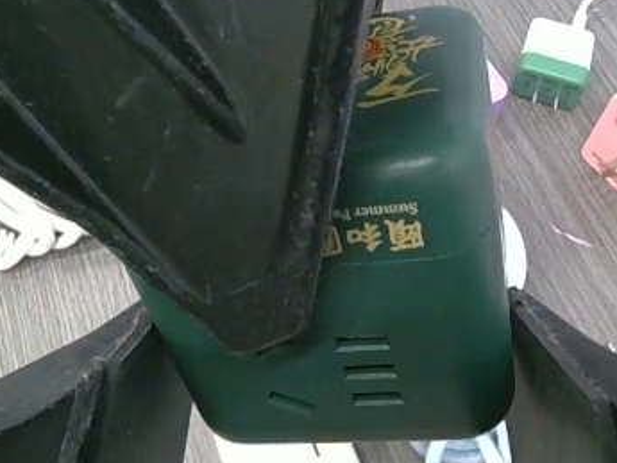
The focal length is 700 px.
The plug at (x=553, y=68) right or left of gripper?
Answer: right
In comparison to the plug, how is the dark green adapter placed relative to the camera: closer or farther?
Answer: closer
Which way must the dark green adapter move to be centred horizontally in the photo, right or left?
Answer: left
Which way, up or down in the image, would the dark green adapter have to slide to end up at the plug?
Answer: up
